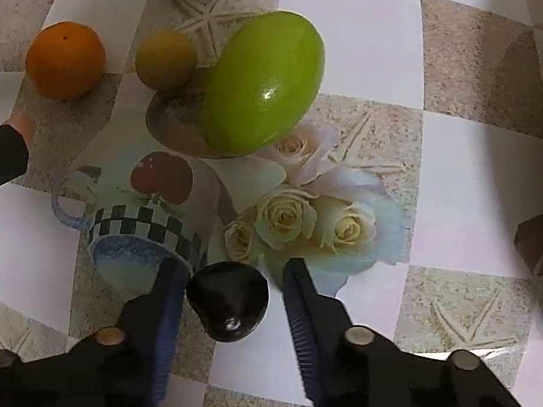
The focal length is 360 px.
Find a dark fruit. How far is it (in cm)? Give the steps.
Pixel: (226, 293)
Opposite edges: (198, 317), (264, 278)
Size in the image = √((264 − 198)² + (317 − 278)²) = 77 px
True size ≈ 2.5 cm
Distance from the camera = focal length × true size / size in the image = 360 × 2.5 / 77 = 11.7 cm
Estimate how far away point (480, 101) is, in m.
0.124
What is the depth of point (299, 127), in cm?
13.7
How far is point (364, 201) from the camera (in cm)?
12.8
